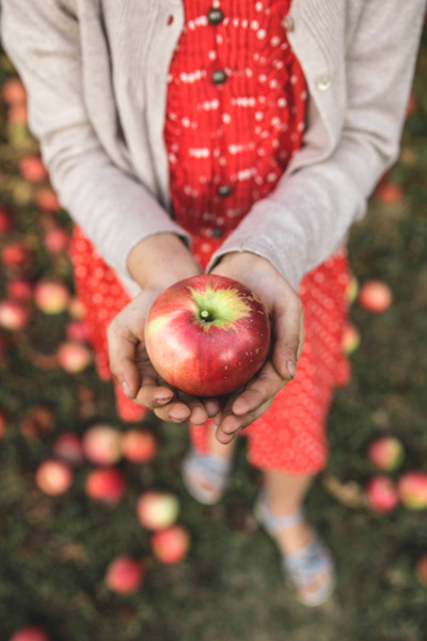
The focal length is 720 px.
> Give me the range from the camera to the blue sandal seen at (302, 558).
Estimated at 92.6 cm.
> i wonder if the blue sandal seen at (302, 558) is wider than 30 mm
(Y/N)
Y
